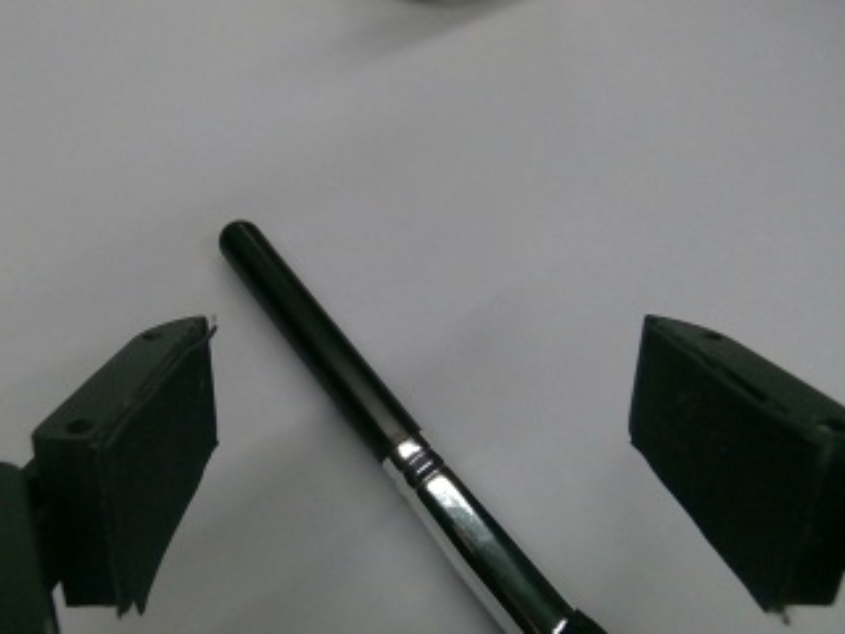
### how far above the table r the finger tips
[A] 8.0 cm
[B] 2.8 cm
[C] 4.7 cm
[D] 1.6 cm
[B] 2.8 cm

